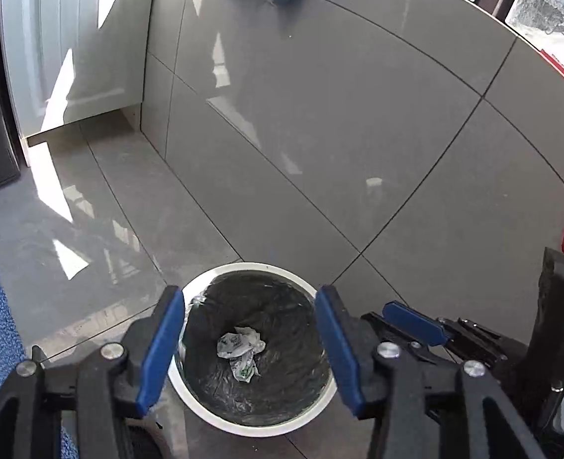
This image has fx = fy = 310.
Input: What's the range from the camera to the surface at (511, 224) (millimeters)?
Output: 288
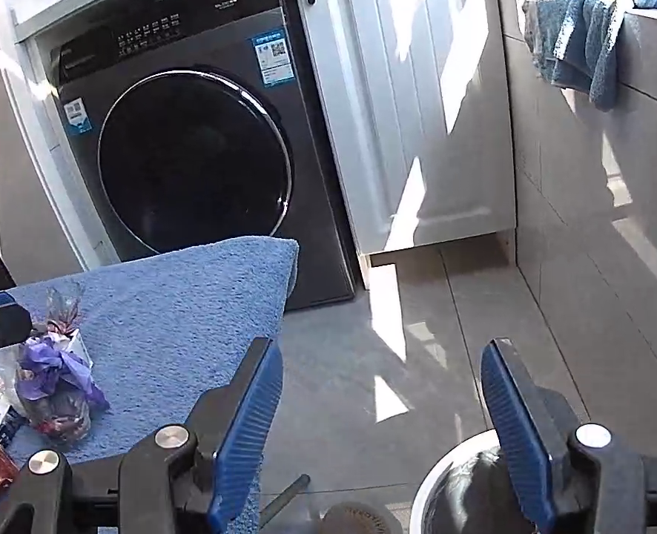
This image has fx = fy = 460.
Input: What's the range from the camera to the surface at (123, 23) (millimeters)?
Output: 816
